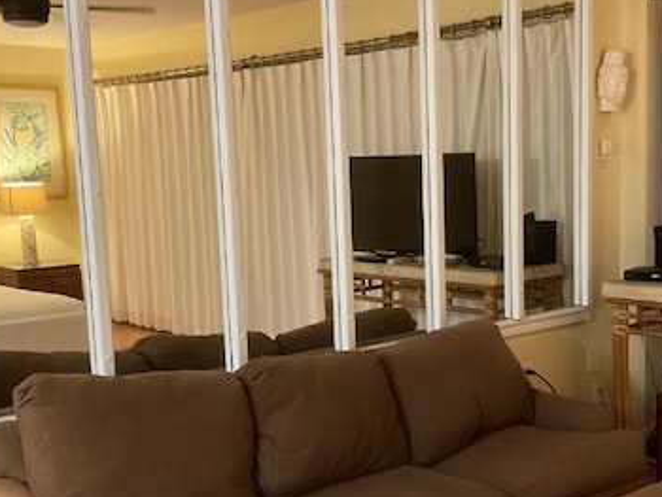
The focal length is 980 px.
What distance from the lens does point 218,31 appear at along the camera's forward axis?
137 inches

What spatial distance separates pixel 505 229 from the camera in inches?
176

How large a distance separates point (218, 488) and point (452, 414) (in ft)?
3.15

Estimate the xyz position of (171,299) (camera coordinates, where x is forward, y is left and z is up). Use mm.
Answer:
(3591, 584, -188)

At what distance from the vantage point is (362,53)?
158 inches

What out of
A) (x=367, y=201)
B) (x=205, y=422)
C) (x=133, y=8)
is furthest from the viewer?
(x=367, y=201)

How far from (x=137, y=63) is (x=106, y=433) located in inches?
54.3

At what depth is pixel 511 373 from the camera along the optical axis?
12.1 ft

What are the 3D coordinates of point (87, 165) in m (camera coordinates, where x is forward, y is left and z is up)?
(3.28, 0.80, 0.27)

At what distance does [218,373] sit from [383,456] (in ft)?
2.01

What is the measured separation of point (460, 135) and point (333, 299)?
1.09 meters

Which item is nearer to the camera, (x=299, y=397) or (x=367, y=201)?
(x=299, y=397)

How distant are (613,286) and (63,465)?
257 centimetres

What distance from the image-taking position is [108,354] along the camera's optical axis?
10.8ft

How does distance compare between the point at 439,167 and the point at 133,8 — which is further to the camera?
the point at 439,167

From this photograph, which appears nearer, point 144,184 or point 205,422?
point 205,422

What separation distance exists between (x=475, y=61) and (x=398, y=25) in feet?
1.60

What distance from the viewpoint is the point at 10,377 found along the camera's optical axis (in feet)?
10.3

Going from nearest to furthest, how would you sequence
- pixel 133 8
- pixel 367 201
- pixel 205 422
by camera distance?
pixel 205 422 < pixel 133 8 < pixel 367 201

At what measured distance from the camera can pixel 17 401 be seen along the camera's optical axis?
2773 millimetres

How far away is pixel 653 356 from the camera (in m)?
4.73

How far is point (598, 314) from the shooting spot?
4.73m

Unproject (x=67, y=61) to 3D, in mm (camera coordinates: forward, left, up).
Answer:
(3244, 857, 607)
